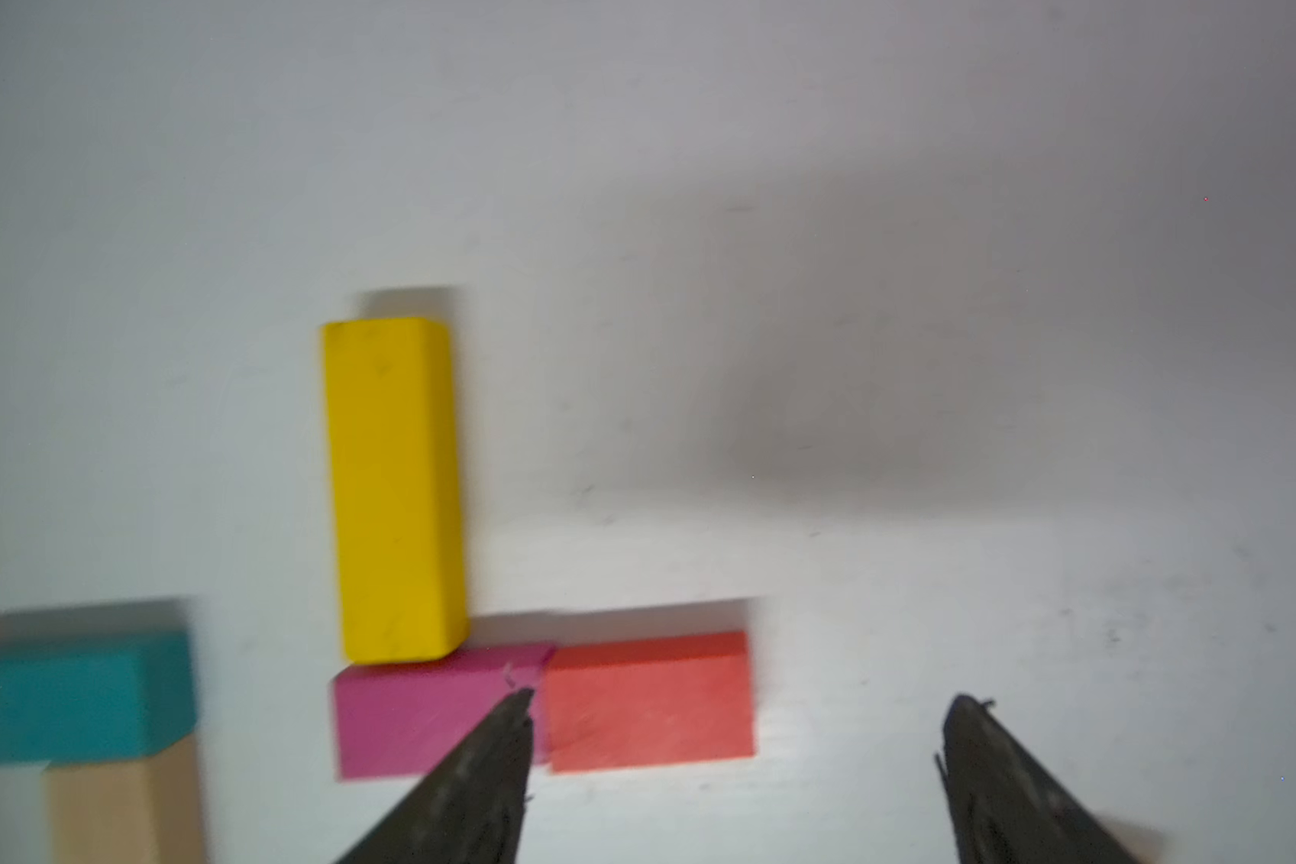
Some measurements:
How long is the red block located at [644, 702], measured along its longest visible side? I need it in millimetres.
approx. 58 millimetres
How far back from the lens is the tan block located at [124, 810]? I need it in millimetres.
approx. 147 millimetres
